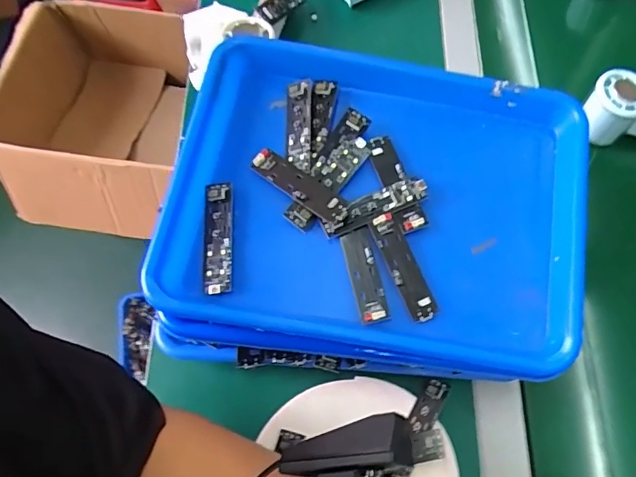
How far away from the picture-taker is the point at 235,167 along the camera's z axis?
42.3 cm

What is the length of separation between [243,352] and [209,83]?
8.90 inches

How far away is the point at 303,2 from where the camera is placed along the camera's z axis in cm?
59.6

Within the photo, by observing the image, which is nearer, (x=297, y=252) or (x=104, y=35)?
(x=297, y=252)

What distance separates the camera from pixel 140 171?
94.3 centimetres

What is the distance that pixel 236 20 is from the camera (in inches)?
22.15

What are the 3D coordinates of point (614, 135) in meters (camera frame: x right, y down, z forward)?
(0.324, -0.114, 0.493)

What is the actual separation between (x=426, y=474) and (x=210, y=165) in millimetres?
308

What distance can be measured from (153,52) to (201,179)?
837 millimetres

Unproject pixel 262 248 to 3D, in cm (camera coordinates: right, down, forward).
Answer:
(-4.2, 0.9, 40.7)

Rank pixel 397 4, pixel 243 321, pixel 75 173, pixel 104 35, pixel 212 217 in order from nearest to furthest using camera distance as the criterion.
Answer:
pixel 243 321 < pixel 212 217 < pixel 397 4 < pixel 75 173 < pixel 104 35

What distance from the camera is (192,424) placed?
35.9cm

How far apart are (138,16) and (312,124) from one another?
0.779 metres

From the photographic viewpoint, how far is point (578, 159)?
1.291 feet

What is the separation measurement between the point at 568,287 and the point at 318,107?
0.261 meters

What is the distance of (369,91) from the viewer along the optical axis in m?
0.446

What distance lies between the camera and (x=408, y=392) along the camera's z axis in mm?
409

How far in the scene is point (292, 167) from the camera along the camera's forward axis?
418 mm

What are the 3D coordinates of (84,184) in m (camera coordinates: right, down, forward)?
(-0.417, -0.096, 0.982)

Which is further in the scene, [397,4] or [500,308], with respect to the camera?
[397,4]

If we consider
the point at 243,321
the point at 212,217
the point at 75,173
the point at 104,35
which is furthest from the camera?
the point at 104,35

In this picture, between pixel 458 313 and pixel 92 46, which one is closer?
pixel 458 313

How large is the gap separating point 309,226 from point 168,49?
34.06 inches
